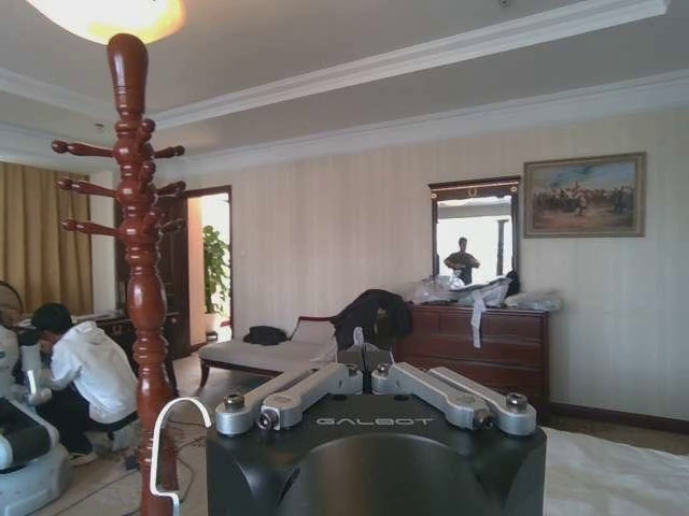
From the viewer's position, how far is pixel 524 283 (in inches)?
134.53

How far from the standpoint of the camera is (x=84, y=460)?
2564mm

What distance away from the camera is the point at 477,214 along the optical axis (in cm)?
353.0

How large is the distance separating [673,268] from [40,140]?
548.1 cm

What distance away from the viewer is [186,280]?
5382mm

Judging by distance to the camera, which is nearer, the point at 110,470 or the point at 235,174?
the point at 110,470

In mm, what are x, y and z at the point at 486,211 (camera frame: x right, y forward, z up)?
(1218, 3497, 417)

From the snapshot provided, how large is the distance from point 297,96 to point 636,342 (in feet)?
10.25

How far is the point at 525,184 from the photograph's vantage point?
11.095 feet

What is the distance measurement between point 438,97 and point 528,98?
2.369 feet

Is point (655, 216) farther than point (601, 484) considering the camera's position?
Yes

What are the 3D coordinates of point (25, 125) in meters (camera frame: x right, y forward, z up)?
(-2.828, 3.757, 1.228)

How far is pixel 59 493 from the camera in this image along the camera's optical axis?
2239 mm

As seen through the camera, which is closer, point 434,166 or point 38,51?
point 38,51

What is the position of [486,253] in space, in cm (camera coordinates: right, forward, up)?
(122.0, 350.4, 6.7)

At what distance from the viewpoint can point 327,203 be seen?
4.29 m

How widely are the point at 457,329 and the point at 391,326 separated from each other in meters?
0.50

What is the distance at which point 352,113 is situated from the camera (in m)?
3.66

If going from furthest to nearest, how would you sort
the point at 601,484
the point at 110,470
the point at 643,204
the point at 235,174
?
1. the point at 235,174
2. the point at 643,204
3. the point at 110,470
4. the point at 601,484

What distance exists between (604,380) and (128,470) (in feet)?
11.05

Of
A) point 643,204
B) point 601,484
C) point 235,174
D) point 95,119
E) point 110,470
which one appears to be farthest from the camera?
point 235,174

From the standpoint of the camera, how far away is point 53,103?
10.573ft

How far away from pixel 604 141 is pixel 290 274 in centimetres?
305.5
